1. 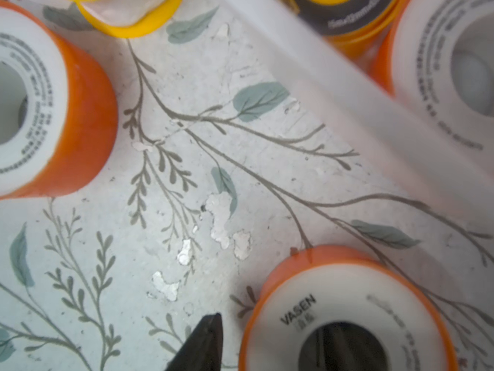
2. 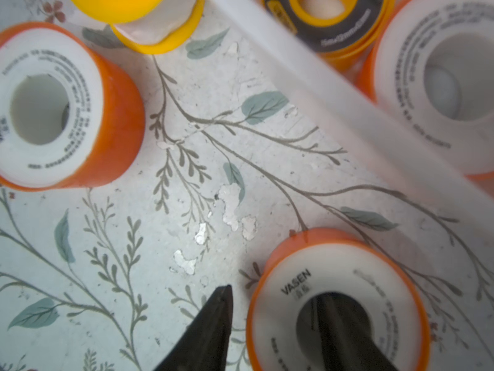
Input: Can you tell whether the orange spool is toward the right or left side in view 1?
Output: Left
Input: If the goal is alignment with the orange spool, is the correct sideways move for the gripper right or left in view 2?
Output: Left
